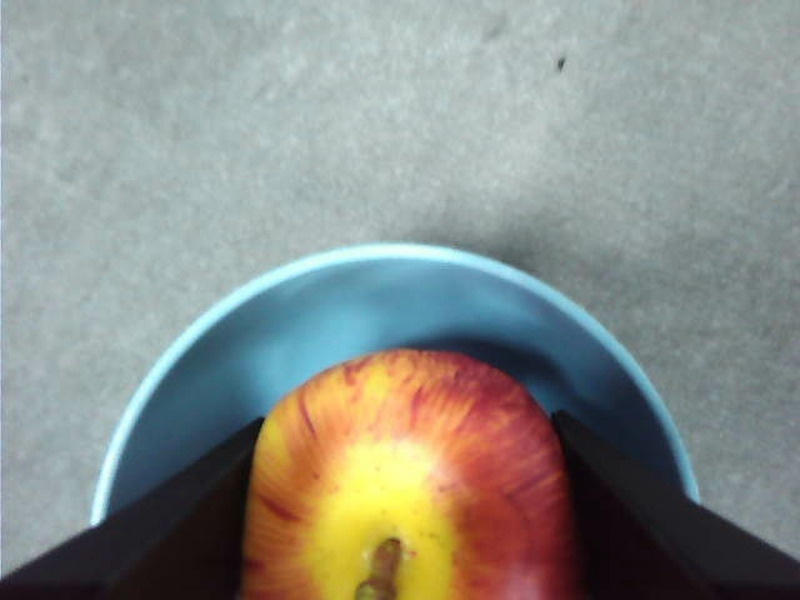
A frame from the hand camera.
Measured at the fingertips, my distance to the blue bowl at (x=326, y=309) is 0.038m.
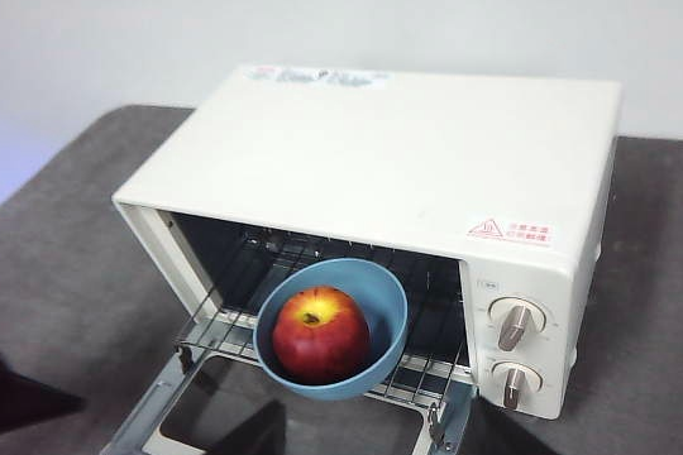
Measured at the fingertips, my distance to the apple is 0.270m.
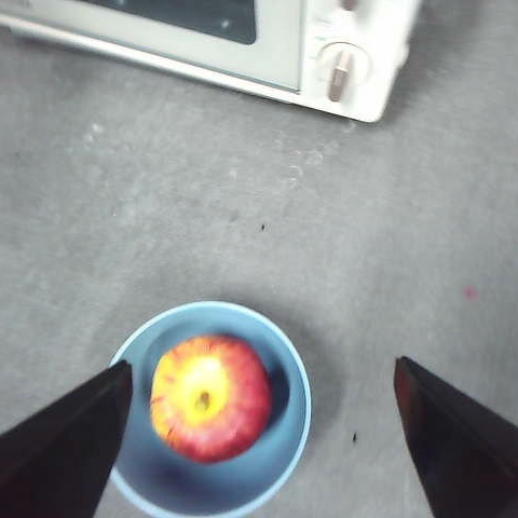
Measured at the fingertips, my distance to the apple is 0.155m.
